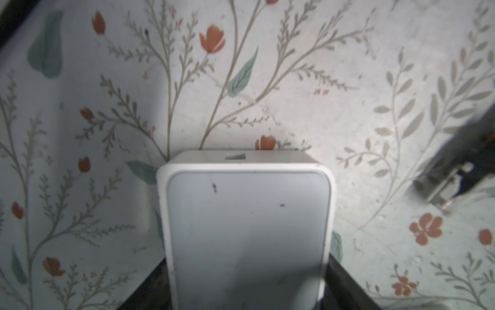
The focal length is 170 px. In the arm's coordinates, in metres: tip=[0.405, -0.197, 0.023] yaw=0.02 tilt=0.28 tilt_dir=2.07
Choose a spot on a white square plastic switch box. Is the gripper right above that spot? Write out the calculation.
White square plastic switch box: at (246, 228)
Spot straight below the gripper: (245, 256)
Offset right in the picture ≈ 0.003 m
Offset up in the picture ≈ 0.028 m
Picture right, in the arm's axes = (cos(yaw), sin(yaw)) = (cos(0.02), sin(0.02)) = (1.000, 0.020)
Picture up, in the arm's axes = (-sin(yaw), cos(yaw)) = (-0.020, 1.000)
Move = offset right · picture right + offset up · picture up = 0.003 · (1.000, 0.020) + 0.028 · (-0.020, 1.000) = (0.002, 0.028) m
Target = tip + move = (0.405, -0.197) + (0.002, 0.028) = (0.407, -0.169) m
Length of the move = √(0.002² + 0.028²) = 0.028 m
Lined up (within 0.02 m)? 0.028 ≥ 0.02, so no
